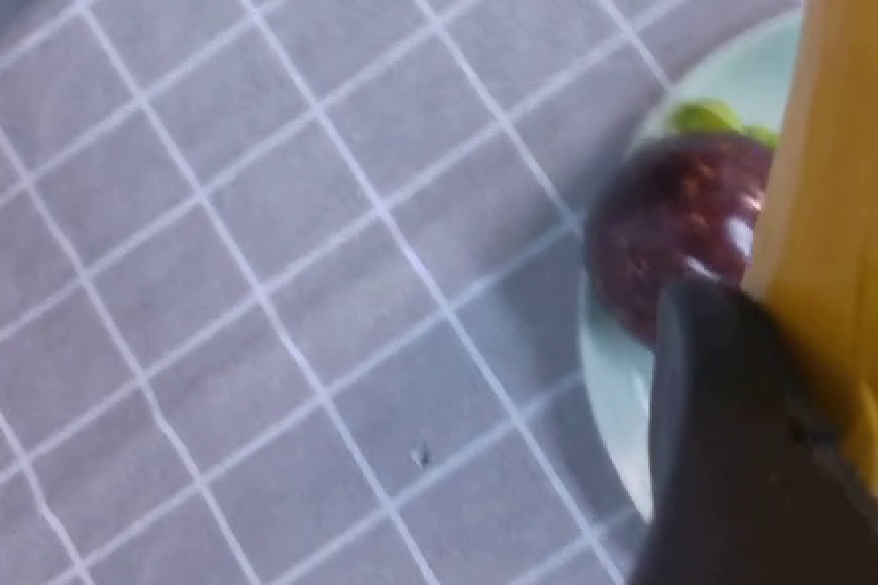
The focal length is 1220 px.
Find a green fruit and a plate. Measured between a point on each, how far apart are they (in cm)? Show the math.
Green fruit: at (707, 113), depth ≈ 36.8 cm
Plate: at (747, 73), depth ≈ 36.9 cm
Gap in the image plane ≈ 1.7 cm
Depth gap = 36.9 − 36.8 = 0.1 cm
Distance = √(gap in the image plane² + depth gap²) = √(1.7² + 0.1²) = 1.7 cm
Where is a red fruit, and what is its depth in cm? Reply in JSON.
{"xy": [675, 214], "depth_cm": 31.7}
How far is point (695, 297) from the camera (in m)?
0.111
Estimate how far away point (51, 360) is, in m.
0.418
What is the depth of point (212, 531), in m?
0.394
